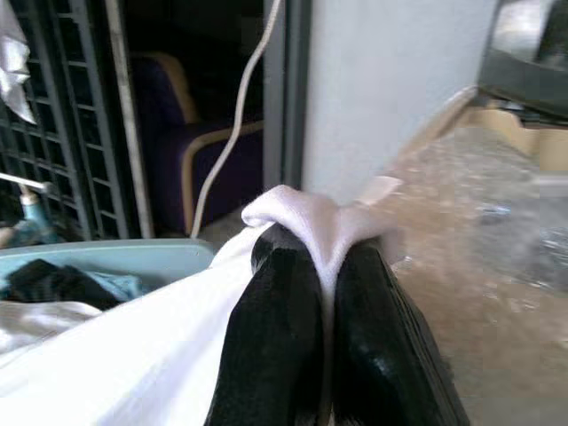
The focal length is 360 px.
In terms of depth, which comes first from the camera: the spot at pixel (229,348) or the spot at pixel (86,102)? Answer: The spot at pixel (229,348).
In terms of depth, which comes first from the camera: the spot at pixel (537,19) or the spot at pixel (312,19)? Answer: The spot at pixel (537,19).
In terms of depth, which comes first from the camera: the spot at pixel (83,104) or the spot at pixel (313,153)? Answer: The spot at pixel (313,153).
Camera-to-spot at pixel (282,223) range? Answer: 8.5 cm.
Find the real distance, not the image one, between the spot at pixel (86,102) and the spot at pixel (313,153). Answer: 80.4 cm.
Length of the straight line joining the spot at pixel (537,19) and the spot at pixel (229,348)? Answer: 51.6 cm.
